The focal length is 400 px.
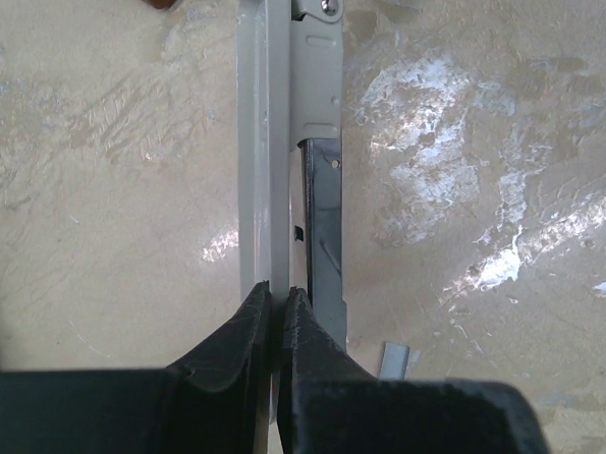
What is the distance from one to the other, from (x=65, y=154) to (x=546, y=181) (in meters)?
0.274

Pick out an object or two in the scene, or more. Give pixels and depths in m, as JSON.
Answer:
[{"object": "stapler", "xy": [268, 133], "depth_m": 0.110}]

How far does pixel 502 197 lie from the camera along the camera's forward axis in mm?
192

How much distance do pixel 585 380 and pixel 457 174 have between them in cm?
11.6

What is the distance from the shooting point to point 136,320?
0.800ft

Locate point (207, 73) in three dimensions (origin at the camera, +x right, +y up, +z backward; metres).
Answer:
(-0.054, 0.086, -0.223)

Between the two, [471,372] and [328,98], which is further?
[471,372]

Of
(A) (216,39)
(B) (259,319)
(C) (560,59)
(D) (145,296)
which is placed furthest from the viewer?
(D) (145,296)

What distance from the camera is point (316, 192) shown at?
126 mm

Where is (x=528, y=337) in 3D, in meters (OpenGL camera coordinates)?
(0.111, -0.054, -0.193)

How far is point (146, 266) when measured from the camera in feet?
0.787

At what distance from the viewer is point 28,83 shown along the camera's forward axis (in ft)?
0.826

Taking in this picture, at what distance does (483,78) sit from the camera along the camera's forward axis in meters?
0.190

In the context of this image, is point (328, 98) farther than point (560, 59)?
No

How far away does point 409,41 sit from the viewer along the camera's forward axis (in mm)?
197

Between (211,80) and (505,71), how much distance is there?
0.153 m

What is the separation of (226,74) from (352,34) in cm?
7.2

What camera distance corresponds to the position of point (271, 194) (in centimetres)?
11.5
